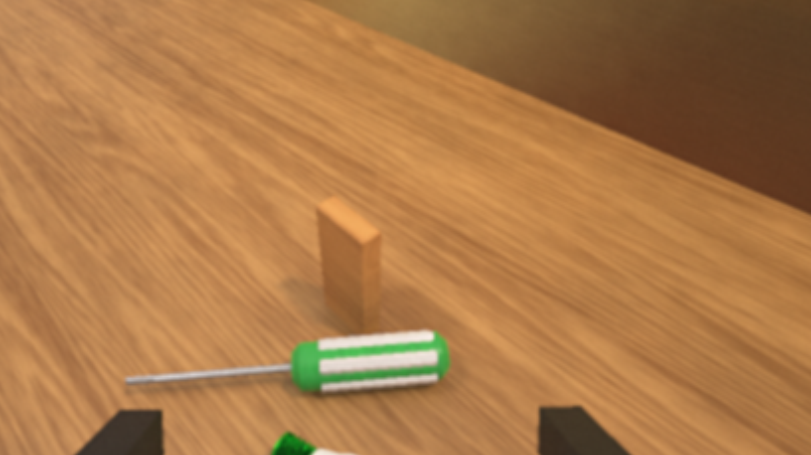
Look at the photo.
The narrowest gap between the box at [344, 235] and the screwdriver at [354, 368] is 0.5 cm.
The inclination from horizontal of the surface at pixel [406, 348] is 8 deg.
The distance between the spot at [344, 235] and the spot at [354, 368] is 4.5 cm.
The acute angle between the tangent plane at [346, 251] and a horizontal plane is 90 deg.
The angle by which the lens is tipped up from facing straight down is 46 deg.
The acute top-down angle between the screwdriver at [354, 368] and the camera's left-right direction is 9 deg.
